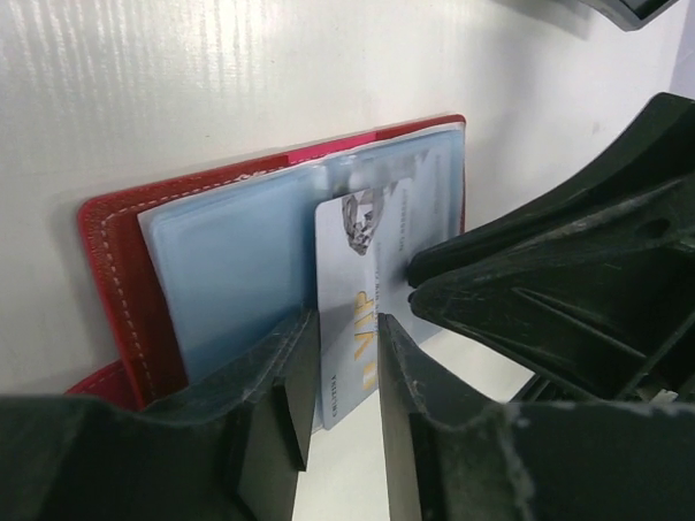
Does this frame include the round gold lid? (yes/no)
no
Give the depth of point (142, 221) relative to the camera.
105 mm
